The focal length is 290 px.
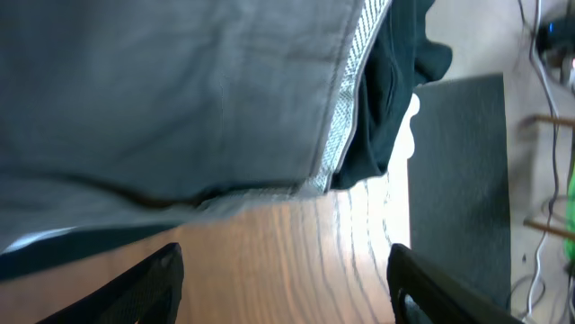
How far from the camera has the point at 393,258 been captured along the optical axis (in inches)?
3.58

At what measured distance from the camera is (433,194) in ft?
0.72

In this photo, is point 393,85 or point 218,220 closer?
point 393,85

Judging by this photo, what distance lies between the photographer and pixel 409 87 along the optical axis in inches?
6.39

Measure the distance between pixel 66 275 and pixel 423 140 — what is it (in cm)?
27.3

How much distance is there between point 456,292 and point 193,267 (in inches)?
7.32

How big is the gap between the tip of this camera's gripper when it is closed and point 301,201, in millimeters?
115

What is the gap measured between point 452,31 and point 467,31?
0.47 inches

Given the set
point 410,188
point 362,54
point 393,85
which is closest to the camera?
point 362,54

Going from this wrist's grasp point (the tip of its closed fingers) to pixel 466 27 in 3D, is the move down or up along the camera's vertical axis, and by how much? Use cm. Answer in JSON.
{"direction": "up", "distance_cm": 12.7}

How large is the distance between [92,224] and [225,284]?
10.1 cm

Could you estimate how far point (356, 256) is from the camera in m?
0.22

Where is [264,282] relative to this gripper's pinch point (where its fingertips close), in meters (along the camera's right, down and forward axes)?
(-0.015, 0.056, 0.122)

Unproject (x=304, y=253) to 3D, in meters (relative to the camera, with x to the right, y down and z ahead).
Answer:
(0.014, 0.068, 0.214)

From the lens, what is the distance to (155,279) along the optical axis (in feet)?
0.25

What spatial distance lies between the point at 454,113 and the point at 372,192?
0.08 meters

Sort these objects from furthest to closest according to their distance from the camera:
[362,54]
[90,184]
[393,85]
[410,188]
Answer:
[410,188], [90,184], [393,85], [362,54]

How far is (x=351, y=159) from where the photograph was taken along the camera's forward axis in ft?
0.54

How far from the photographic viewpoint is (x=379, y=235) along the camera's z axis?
0.715ft

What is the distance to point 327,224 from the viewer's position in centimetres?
21.2

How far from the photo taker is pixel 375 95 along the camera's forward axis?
0.502 feet

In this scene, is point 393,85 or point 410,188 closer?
point 393,85

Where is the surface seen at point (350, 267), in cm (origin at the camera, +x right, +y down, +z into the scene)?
(5.0, 8.1, 22.0)

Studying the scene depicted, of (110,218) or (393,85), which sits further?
(110,218)

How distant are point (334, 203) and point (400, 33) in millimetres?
117

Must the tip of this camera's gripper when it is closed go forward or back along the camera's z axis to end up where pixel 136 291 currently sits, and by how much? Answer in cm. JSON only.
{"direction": "back", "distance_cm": 2.8}

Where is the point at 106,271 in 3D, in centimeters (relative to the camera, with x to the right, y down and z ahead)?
(-12.7, 7.9, 20.6)
